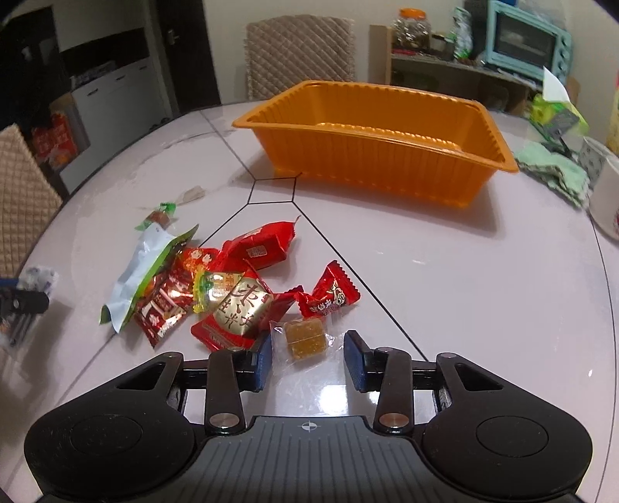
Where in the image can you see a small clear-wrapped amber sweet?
(304, 339)

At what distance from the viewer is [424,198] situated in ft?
0.886

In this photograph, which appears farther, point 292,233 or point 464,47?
point 464,47

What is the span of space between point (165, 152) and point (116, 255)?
23.9 centimetres

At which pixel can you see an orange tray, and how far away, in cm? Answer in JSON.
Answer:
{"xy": [371, 163], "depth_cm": 25.7}

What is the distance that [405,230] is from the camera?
0.794 ft

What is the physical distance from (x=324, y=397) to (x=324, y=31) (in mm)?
1197

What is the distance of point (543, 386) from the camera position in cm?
13.6

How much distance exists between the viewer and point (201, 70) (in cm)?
233.5

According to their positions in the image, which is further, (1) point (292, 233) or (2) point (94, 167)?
(2) point (94, 167)

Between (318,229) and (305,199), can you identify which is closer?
(318,229)

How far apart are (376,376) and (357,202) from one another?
8.15 inches

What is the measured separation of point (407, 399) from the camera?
0.065 meters

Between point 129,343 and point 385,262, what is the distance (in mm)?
207

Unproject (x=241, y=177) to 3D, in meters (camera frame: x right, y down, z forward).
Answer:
(-0.078, -0.105, 0.319)

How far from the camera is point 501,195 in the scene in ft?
0.899

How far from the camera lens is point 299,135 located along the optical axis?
0.840ft

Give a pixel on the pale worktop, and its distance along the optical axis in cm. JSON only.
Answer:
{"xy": [464, 279], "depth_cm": 20.3}

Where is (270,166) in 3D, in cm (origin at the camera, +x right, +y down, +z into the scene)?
(-4.7, -12.2, 33.1)

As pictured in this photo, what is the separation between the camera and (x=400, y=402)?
64 mm
